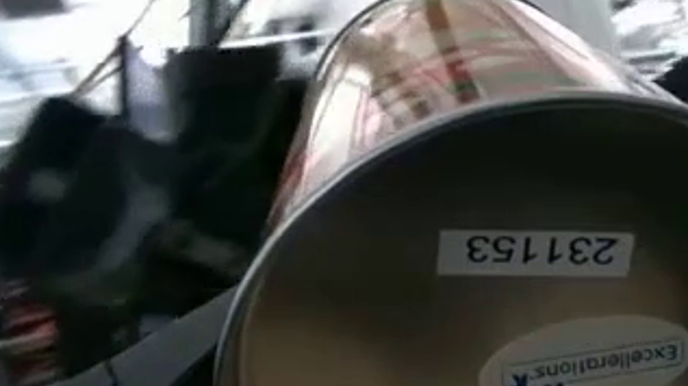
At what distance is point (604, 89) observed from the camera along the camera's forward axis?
62mm

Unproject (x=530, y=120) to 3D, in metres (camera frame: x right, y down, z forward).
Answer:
(0.019, -0.007, 0.069)

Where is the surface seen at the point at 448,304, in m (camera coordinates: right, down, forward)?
(0.012, 0.012, 0.078)

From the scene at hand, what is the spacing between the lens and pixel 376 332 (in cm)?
7.9

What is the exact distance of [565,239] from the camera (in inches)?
2.94

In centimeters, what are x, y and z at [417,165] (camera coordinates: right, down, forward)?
(0.8, -0.3, 7.1)

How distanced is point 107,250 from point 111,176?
1.01 inches

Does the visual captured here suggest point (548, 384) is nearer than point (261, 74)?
Yes

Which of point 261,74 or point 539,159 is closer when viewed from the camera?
point 539,159

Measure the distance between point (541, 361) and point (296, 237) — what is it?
0.031 metres

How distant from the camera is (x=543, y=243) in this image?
75mm

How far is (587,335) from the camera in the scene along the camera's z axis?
7.8cm

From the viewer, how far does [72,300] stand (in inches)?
9.56

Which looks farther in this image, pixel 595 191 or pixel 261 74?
pixel 261 74

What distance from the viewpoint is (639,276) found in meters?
0.075

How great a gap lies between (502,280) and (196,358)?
3.4 centimetres

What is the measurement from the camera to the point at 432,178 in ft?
0.235

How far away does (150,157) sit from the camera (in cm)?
26.0

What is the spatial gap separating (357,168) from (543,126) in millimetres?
20

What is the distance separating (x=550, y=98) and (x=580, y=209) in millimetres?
17
